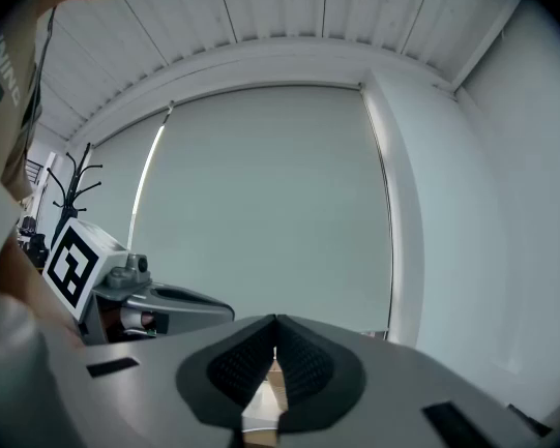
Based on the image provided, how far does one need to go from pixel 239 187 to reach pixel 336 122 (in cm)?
76.6

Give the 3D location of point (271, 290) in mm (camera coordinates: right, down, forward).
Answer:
(-41, 327, 729)

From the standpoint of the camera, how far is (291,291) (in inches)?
28.33

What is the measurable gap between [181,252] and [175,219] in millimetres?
213

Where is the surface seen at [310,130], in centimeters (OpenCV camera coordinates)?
(18.9, -58.9, 90.7)

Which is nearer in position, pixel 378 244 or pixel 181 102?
pixel 378 244

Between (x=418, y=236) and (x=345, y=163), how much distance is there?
54.0cm

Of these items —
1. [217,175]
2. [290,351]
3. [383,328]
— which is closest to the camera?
[290,351]

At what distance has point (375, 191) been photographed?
780 millimetres

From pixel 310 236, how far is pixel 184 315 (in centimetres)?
69.9

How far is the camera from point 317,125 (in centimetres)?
91.5

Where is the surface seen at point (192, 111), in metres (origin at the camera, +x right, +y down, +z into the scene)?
(-0.733, -0.967, 1.069)

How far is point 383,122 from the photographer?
29.31 inches

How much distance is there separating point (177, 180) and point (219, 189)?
347 millimetres

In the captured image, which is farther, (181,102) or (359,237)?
(181,102)

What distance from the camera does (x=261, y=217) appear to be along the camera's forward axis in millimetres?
810

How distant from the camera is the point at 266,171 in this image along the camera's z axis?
864 millimetres

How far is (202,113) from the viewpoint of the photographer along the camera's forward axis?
1.043 meters

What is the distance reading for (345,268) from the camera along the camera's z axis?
28.36 inches

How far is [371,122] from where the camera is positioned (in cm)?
89.8

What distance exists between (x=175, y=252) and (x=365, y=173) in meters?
1.192

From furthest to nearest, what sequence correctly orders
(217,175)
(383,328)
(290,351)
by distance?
1. (217,175)
2. (383,328)
3. (290,351)

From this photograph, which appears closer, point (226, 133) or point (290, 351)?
point (290, 351)
